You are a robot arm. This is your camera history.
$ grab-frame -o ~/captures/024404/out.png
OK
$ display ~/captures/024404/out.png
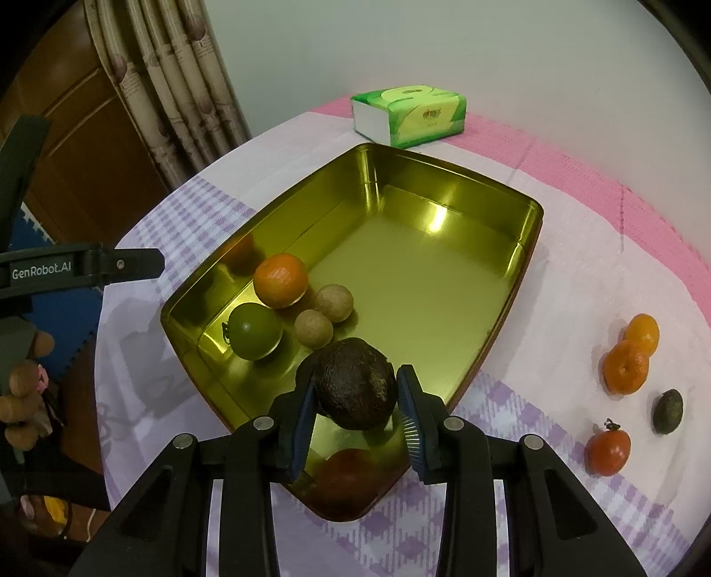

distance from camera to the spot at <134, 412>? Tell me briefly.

Estimated at 161 millimeters.

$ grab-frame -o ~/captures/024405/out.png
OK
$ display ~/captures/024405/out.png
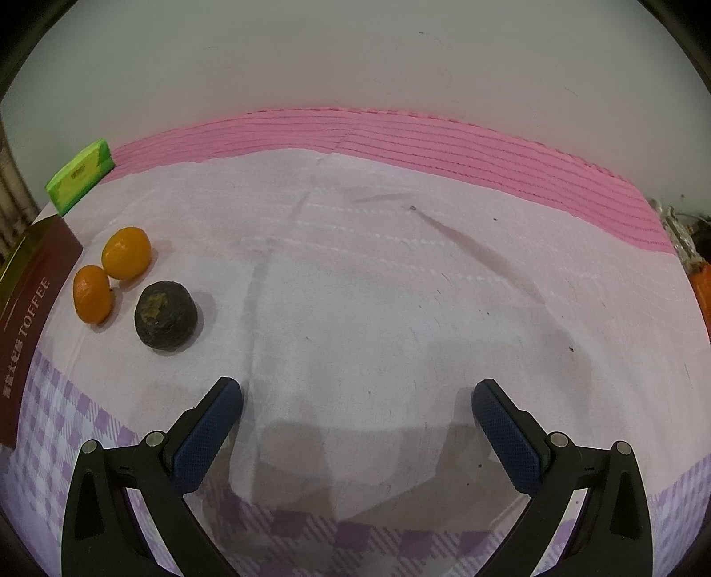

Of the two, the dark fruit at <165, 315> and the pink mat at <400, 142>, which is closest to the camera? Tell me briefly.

The dark fruit is in front.

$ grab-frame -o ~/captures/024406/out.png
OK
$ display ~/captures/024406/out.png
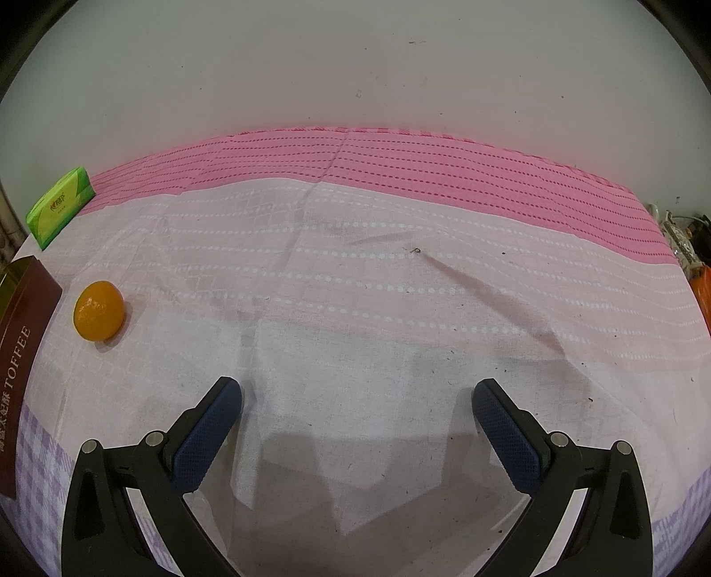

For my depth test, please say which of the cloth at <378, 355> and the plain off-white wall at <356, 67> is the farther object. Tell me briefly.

the plain off-white wall

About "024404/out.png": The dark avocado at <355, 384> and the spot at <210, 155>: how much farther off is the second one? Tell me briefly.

The gap is 788 millimeters.

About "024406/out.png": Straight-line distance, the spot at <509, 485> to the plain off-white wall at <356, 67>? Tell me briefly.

374 millimeters

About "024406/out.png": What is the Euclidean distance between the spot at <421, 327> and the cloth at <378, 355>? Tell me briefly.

It's about 25 millimeters.

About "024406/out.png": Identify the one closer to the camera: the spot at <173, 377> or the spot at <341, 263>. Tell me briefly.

Looks like the spot at <173, 377>.

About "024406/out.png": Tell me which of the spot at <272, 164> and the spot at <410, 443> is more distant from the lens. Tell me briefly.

My answer is the spot at <272, 164>.

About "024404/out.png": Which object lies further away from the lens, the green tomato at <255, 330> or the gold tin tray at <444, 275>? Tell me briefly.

Farther: the gold tin tray

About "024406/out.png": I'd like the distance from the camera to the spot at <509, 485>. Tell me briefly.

82 millimeters from the camera.

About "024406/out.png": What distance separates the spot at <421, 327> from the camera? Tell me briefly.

It's 125 millimeters away.

